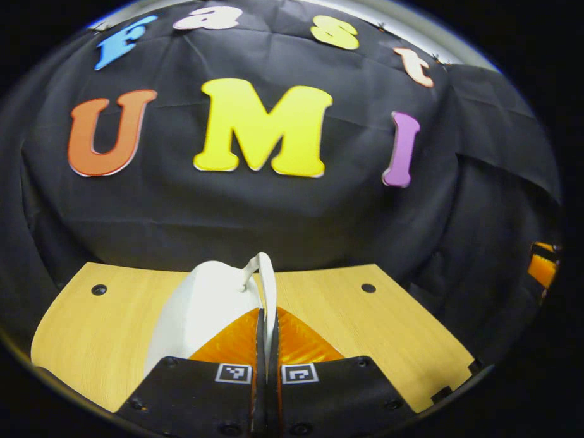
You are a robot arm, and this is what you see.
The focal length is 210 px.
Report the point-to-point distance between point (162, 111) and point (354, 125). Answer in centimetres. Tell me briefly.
Around 54.3 cm, point to point.
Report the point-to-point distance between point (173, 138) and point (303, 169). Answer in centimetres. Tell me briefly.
Around 35.9 cm, point to point.
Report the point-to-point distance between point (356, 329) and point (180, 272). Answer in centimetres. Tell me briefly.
Around 54.5 cm, point to point.
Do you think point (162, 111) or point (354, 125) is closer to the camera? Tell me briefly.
Point (162, 111) is the nearer one.
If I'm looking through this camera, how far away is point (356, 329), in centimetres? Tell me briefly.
Approximately 42.6 cm.
